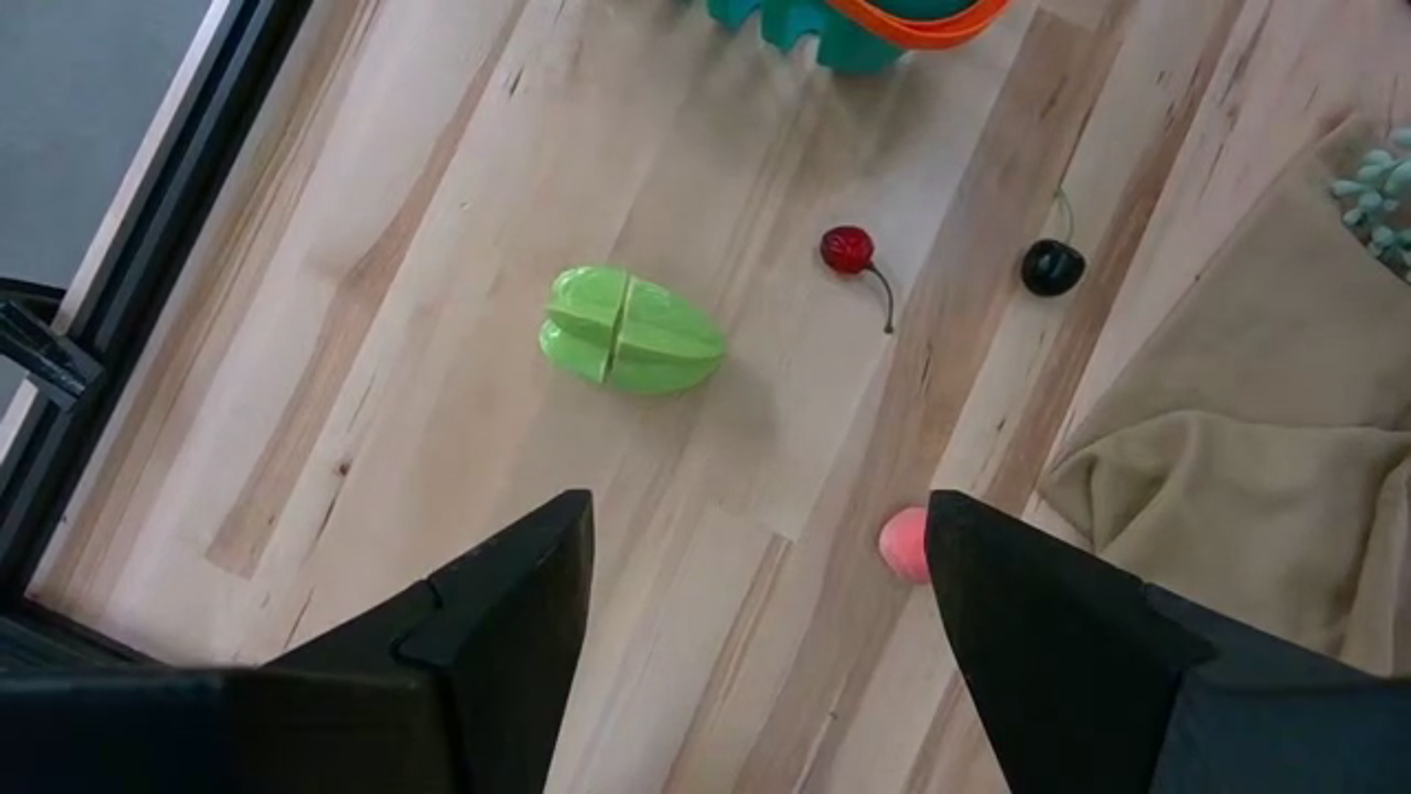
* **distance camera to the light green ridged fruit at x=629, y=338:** 290 mm.
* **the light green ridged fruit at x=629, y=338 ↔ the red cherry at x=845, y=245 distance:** 106 mm.
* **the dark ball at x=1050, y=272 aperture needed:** 24 mm.
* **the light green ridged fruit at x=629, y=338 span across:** 45 mm.
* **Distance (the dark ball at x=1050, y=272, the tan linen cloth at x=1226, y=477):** 117 mm.
